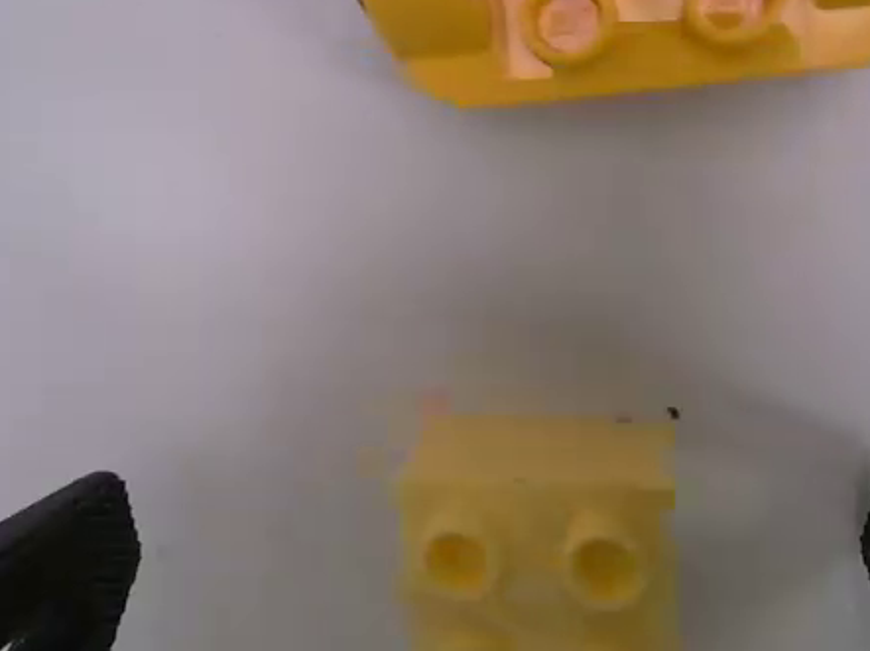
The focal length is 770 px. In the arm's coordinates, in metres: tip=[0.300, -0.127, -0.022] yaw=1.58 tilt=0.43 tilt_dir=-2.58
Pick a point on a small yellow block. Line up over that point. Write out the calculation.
Small yellow block: pixel (532, 532)
Spot straight below the gripper: (503, 512)
Offset right in the picture ~ 0.005 m
Offset up in the picture ~ 0.002 m
Picture right, in the arm's axes = (cos(yaw), sin(yaw)) = (cos(1.58), sin(1.58)) = (-0.009, 1.000)
Picture up, in the arm's axes = (-sin(yaw), cos(yaw)) = (-1.000, -0.009)
Move = offset right * picture right + offset up * picture up = 0.005 * (-0.009, 1.000) + 0.002 * (-1.000, -0.009) = (-0.002, 0.005) m
New position = tip + move = (0.300, -0.127) + (-0.002, 0.005) = (0.298, -0.122) m
Length of the move = sqrt((-0.002)**2 + 0.005**2) = 0.005 m
Lined up before the move (within 0.02 m)? 0.005 < 0.02, so yes
